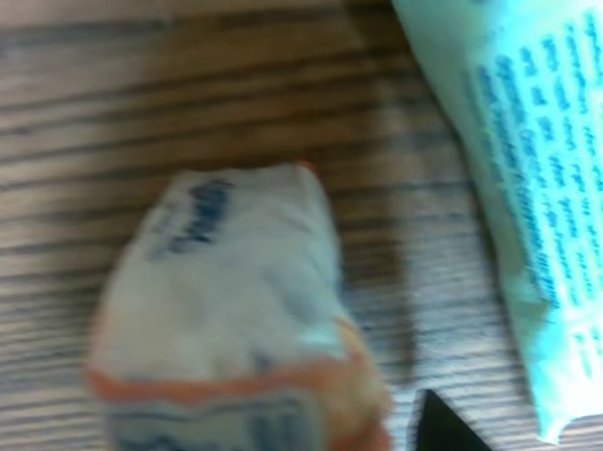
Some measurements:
the mint-green plastic snack packet near (588, 86) offset left or right: Right 3.6 centimeters
depth of the mint-green plastic snack packet near (588, 86): 5.5 centimeters
